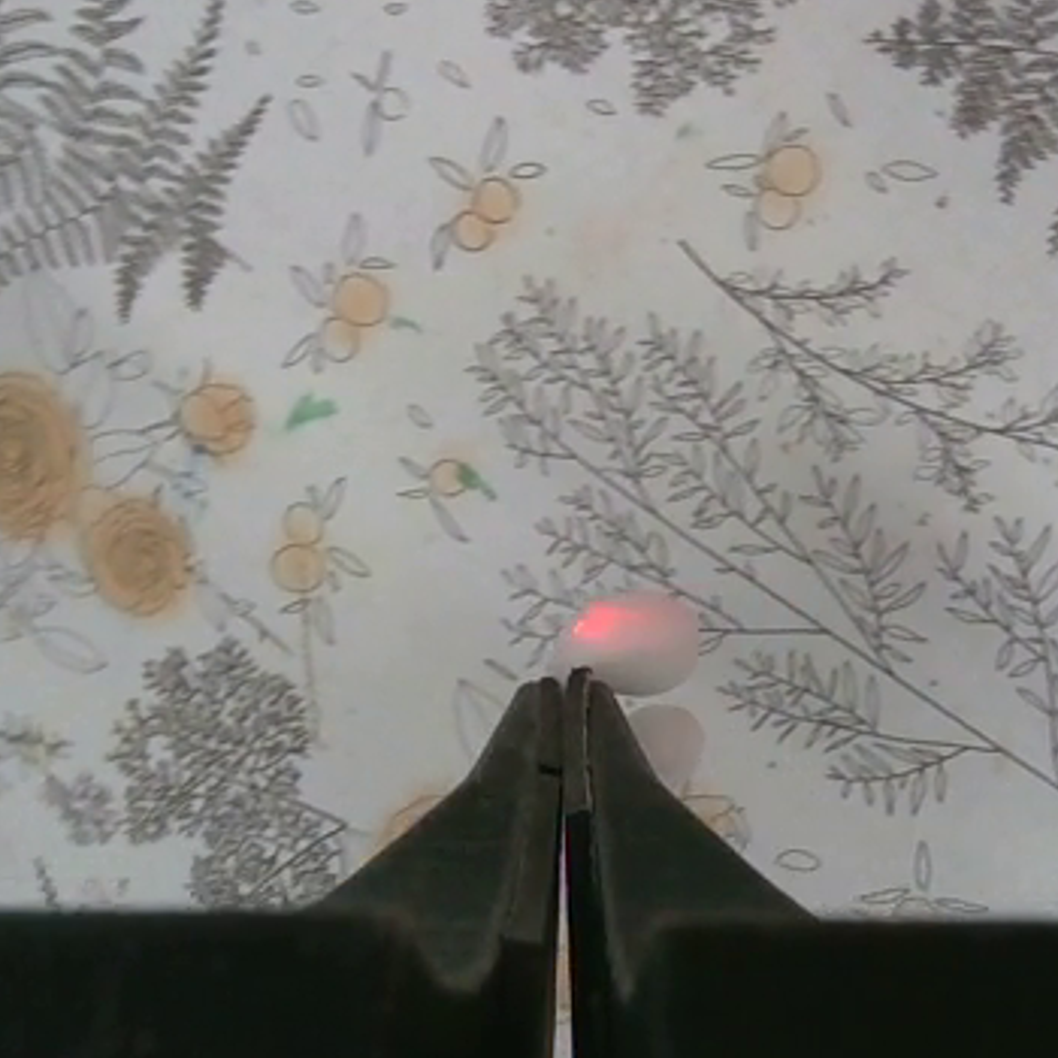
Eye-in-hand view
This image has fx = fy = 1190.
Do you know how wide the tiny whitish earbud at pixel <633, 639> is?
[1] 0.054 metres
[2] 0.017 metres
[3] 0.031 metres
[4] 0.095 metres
[2]
